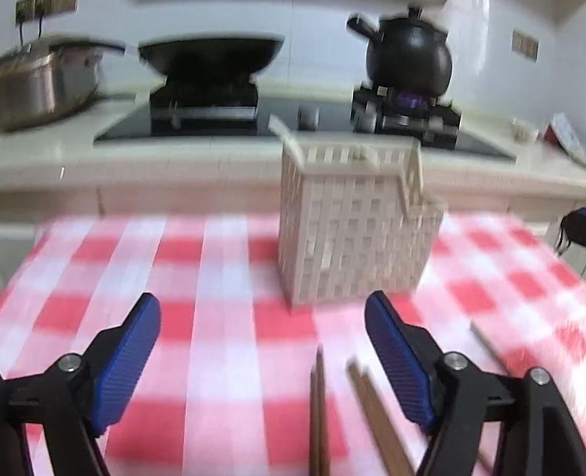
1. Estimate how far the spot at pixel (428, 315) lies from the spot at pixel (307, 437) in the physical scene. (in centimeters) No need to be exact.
18 cm.
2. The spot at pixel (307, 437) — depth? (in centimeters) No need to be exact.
20 cm.
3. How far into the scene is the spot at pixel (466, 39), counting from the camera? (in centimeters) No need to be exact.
87 cm.
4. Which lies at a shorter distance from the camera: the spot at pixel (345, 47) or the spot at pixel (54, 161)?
The spot at pixel (54, 161).
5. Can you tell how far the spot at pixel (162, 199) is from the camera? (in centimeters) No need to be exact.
42 cm.
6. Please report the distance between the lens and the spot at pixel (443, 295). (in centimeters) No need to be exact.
34 cm.
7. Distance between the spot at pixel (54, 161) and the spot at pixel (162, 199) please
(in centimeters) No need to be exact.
17 cm.
